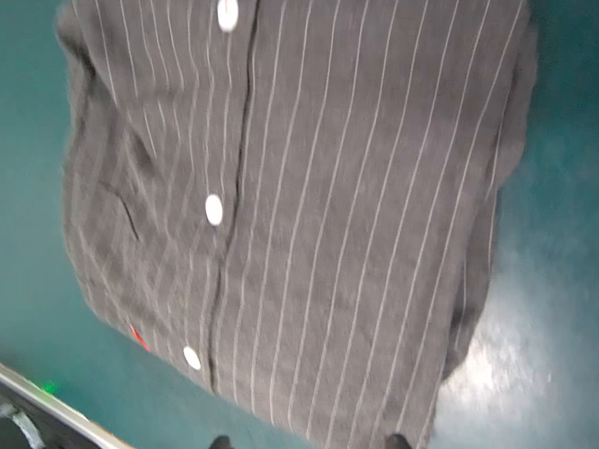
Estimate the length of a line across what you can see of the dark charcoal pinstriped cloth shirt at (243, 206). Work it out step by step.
Physical size ≈ 24.9 cm
Edge pixels: (64, 189), (493, 232)
Size in the image = √((493 - 64)² + (232 - 189)²) = 431 px
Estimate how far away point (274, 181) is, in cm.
18.1
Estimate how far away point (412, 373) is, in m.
0.18
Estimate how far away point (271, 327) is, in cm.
19.9
